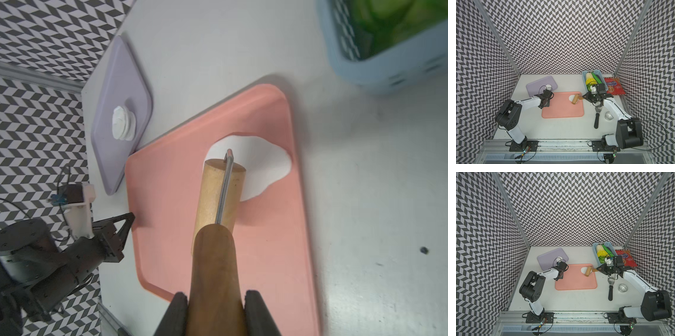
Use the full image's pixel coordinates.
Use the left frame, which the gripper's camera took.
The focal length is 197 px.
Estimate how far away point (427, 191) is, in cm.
13.8
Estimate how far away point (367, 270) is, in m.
0.164
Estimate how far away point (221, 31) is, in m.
0.259
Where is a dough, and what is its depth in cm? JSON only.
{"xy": [259, 166], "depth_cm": 22.3}
